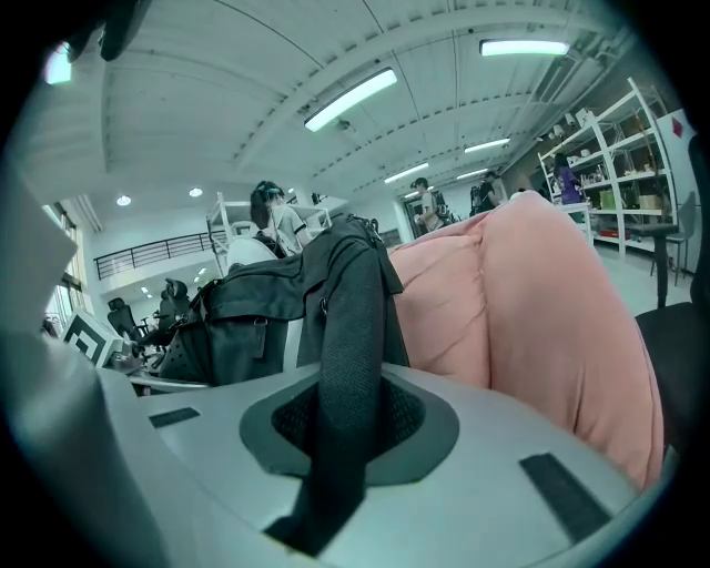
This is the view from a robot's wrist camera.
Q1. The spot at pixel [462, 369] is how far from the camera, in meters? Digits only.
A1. 0.192

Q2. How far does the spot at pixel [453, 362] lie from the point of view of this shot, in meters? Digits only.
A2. 0.200

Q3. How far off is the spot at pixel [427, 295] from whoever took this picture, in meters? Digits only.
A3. 0.241

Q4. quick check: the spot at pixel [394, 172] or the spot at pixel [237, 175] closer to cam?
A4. spot at pixel [237, 175]

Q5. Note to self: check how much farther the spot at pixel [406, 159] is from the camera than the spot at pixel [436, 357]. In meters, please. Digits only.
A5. 3.615

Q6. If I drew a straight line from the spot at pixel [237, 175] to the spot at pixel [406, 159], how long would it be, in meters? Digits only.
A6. 4.051

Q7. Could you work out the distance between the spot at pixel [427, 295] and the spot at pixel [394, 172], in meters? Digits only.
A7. 5.565

